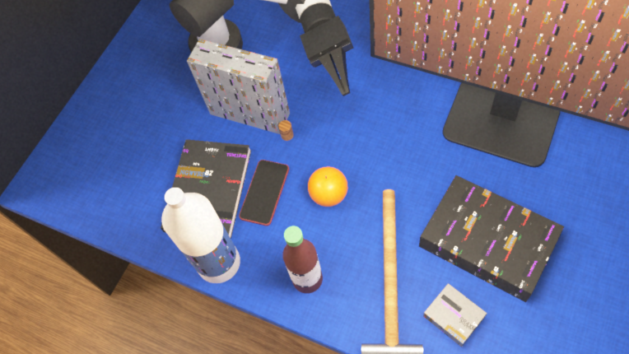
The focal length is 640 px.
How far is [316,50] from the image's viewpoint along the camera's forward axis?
51.24 inches

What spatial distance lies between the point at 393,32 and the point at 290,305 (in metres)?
0.570

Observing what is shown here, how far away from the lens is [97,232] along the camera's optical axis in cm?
134.3

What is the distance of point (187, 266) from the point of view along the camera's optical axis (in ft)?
4.232

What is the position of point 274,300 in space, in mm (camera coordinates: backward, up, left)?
(-1241, -238, 77)

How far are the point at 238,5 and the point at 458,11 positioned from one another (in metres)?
0.659

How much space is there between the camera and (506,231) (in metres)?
1.202

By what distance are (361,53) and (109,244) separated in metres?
0.704

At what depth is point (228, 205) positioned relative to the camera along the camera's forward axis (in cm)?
131.7

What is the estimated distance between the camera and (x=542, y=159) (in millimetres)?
1313

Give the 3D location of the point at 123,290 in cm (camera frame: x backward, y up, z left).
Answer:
(-200.0, -35.3, 59.7)

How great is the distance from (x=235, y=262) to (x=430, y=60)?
0.558 metres

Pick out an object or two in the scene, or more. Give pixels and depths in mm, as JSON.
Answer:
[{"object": "book", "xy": [214, 175], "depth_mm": 1352}, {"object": "monitor", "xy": [537, 47], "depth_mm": 1126}, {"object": "hammer", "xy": [390, 294], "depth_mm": 1199}, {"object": "phone", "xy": [264, 193], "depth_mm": 1340}]

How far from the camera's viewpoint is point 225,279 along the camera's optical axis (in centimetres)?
125.9

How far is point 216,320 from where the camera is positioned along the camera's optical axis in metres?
1.928
